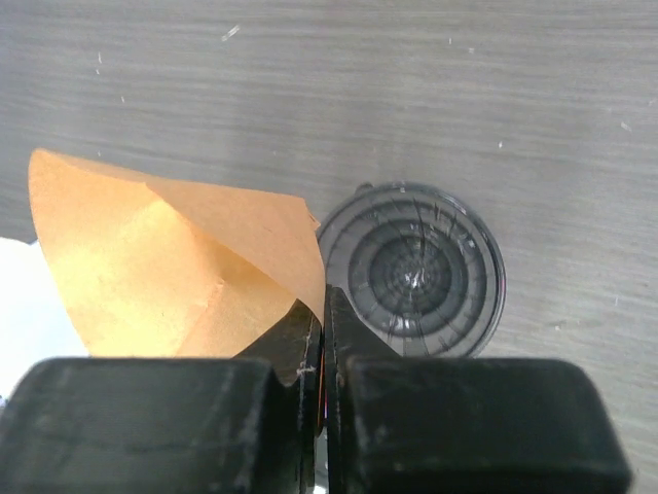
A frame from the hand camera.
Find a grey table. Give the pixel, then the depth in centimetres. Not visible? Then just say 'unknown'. column 565, row 103, 33.8 centimetres
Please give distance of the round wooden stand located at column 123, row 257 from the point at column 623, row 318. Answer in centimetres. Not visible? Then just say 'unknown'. unknown
